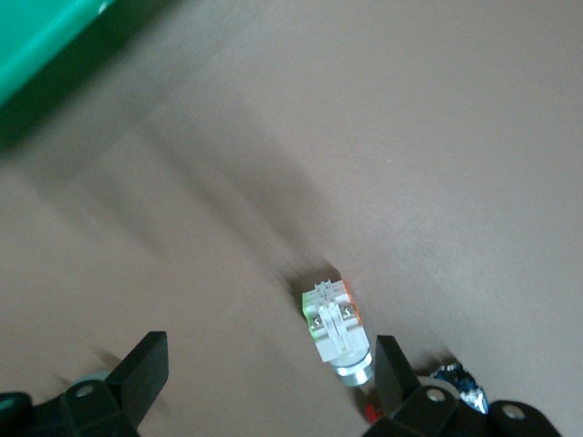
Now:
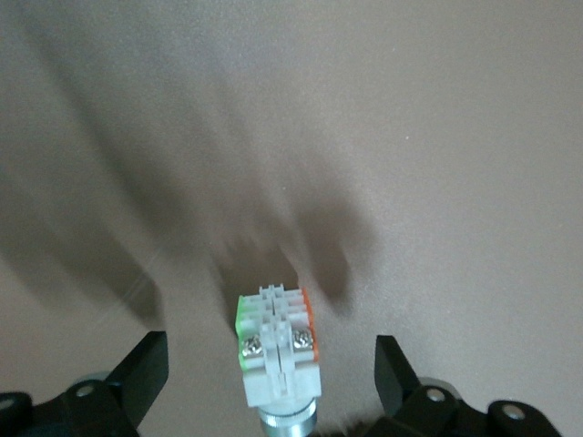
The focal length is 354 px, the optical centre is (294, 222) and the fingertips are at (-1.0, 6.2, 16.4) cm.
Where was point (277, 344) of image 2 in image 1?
[331, 317]
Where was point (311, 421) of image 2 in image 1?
[370, 368]
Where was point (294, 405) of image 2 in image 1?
[355, 357]
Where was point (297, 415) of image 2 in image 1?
[358, 364]
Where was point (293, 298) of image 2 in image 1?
[337, 286]
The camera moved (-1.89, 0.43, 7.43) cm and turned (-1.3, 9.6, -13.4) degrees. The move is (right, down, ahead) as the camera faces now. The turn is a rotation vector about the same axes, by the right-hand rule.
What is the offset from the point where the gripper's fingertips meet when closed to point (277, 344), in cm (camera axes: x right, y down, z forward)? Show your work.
Same point in image 1: (331, 317)
Lens distortion: small
With the camera's turn undone = (331, 317) rotated by (1.3, -9.6, 13.4) degrees = (250, 308)
Parallax in y = 308 - 344 = -36 px
Pixels from centre = 308 - 222 = 86 px
Depth = (focal length * move down - pixels from centre * move ahead) / parallax = (354 * 0.43 - 86 * 7.43) / (-36) = (152.22 - 638.98) / (-36) = -486.76 / (-36) = 13.5 cm
Right of the camera = (x - centre x) * depth / focal length = (277 - 294) * 13.5 / 354 = -0.6 cm
Down from the camera = (y - centre y) * depth / focal length = (344 - 222) * 13.5 / 354 = 4.7 cm
Offset = (right, down, depth) - fingertips = (-0.6, 4.7, 13.5) - (-1.0, 6.2, 16.4) = (0.4, -1.5, -2.9) cm
Between the fingers? maybe
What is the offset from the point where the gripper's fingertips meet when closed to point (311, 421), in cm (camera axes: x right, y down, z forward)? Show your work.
Same point in image 1: (370, 368)
Lens distortion: small
With the camera's turn undone = (370, 368) rotated by (1.3, -9.6, 13.4) degrees = (276, 363)
Parallax in y = 363 - 421 = -58 px
Pixels from centre = 363 - 222 = 141 px
Depth = (focal length * move down - pixels from centre * move ahead) / parallax = (354 * 0.43 - 141 * 7.43) / (-58) = (152.22 - 1047.63) / (-58) = -895.41 / (-58) = 15.4 cm
Right of the camera = (x - centre x) * depth / focal length = (311 - 294) * 15.4 / 354 = 0.7 cm
Down from the camera = (y - centre y) * depth / focal length = (421 - 222) * 15.4 / 354 = 8.7 cm
Offset = (right, down, depth) - fingertips = (0.7, 8.7, 15.4) - (-1.0, 6.2, 16.4) = (1.7, 2.5, -1.0) cm
Between the fingers? no
